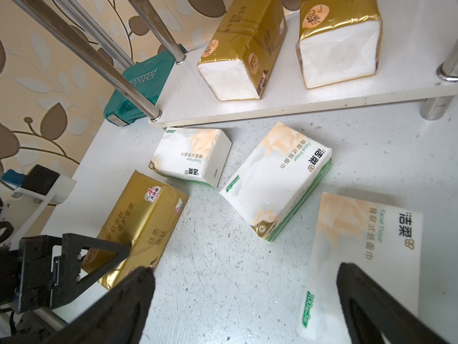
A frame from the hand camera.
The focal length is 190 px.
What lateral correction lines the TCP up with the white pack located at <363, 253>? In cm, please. Right by 11.5 cm
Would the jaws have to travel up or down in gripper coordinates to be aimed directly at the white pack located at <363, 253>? Down
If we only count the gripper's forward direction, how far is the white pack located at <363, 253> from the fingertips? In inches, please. 2.7 in
